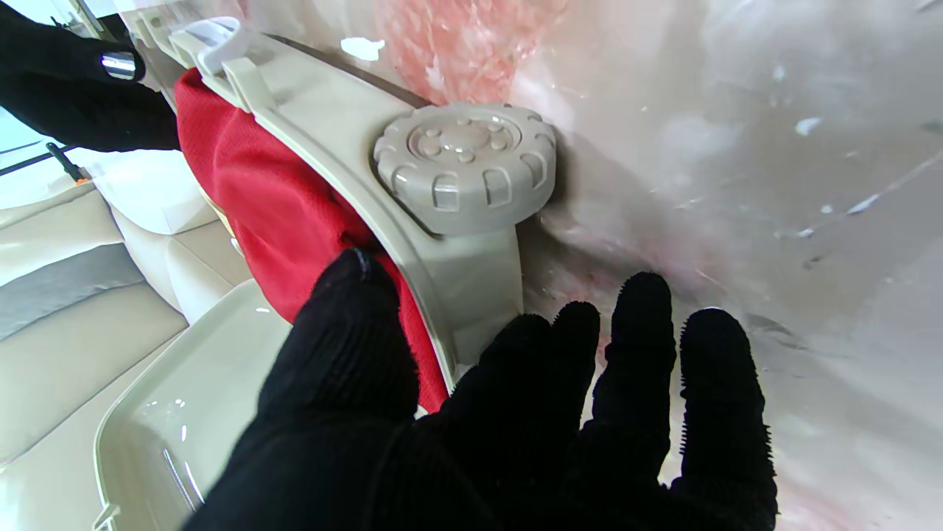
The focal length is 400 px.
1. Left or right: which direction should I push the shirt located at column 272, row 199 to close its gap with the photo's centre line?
Right.
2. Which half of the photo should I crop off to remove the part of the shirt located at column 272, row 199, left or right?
Left.
